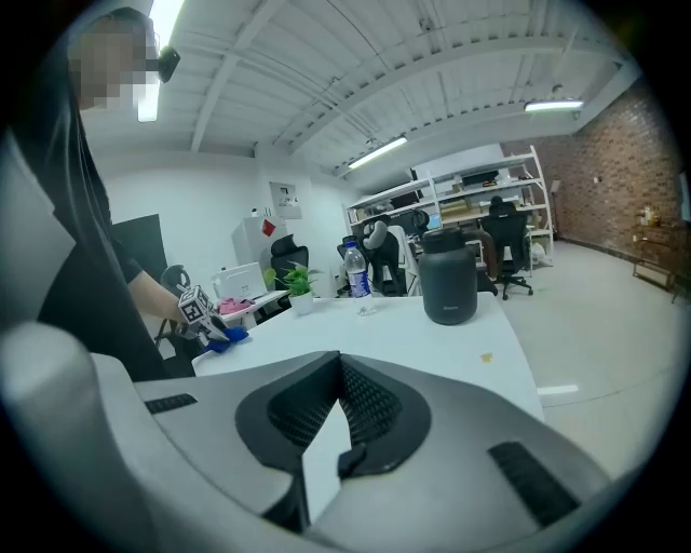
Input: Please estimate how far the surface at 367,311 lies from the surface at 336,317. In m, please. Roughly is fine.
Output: 0.12
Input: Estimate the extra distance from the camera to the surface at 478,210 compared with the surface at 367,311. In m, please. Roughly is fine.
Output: 1.69
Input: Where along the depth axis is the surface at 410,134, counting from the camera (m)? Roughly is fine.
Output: 2.48
